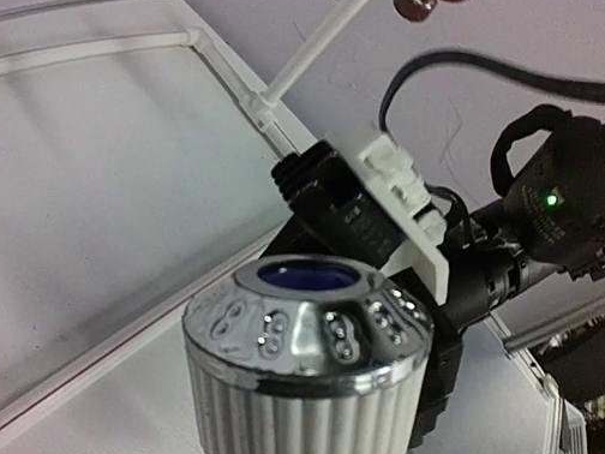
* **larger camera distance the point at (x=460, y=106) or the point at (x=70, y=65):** the point at (x=460, y=106)
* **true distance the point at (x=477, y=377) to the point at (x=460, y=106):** 0.479 m
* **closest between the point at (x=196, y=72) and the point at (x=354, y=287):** the point at (x=354, y=287)
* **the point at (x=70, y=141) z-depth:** 0.431 m
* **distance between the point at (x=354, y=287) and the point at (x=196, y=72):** 0.654 m
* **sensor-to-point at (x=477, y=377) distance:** 0.665 m
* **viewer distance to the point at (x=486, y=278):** 0.207 m
